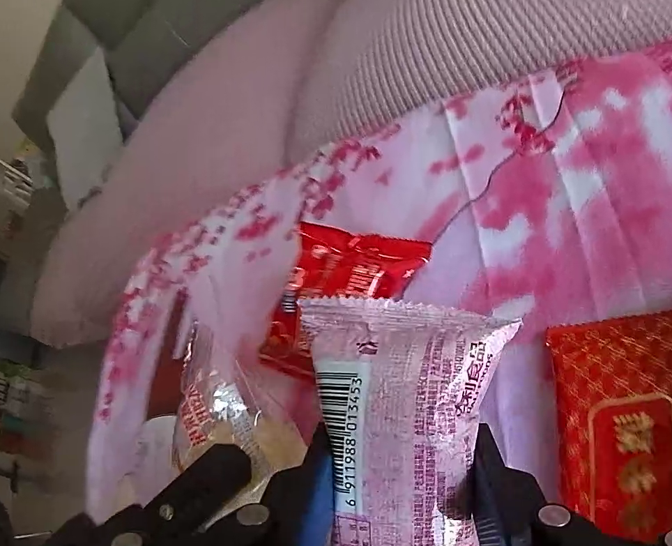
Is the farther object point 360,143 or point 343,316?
point 360,143

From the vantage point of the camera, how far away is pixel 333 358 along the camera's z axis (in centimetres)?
11.1

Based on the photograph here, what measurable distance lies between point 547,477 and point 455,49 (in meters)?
0.279

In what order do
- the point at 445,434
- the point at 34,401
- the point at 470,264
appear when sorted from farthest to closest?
the point at 34,401, the point at 470,264, the point at 445,434

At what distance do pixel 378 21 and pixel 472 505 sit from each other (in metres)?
0.400

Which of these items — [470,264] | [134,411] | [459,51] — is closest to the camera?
[470,264]

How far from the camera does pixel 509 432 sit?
14.9 centimetres

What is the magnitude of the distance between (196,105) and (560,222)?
643mm

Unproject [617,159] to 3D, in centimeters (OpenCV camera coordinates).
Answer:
(12.3, -5.5, 15.8)

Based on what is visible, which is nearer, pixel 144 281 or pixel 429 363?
pixel 429 363

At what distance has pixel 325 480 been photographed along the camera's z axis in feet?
0.308

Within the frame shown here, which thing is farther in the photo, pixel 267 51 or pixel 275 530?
pixel 267 51

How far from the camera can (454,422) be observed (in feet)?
0.314

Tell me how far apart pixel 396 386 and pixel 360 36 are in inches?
14.55

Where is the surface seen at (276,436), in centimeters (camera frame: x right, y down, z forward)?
(-2.3, 6.0, 15.0)

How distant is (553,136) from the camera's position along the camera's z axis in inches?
7.31

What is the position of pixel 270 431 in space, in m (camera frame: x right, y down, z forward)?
(-0.025, 0.058, 0.151)

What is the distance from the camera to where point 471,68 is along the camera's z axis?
260mm

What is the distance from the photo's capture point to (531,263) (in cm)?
17.0

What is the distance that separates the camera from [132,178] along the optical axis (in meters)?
0.761

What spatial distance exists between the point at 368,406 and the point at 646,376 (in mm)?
99

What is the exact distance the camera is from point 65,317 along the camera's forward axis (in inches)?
40.19

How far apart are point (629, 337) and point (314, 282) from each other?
0.139 m
